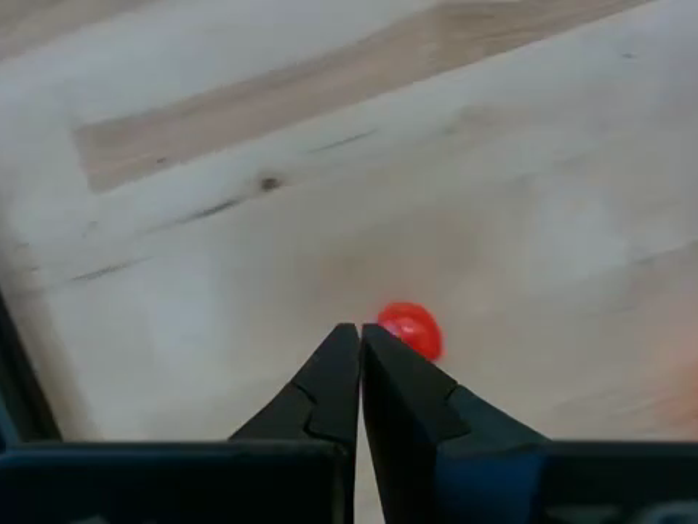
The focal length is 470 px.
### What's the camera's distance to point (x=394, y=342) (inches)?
3.7 inches.

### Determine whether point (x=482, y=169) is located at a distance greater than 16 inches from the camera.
No.

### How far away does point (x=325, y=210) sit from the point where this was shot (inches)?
6.8 inches.

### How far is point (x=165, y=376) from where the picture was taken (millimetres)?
181 millimetres.

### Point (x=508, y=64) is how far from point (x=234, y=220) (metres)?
0.112 metres.

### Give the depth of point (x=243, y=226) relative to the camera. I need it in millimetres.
174 millimetres.

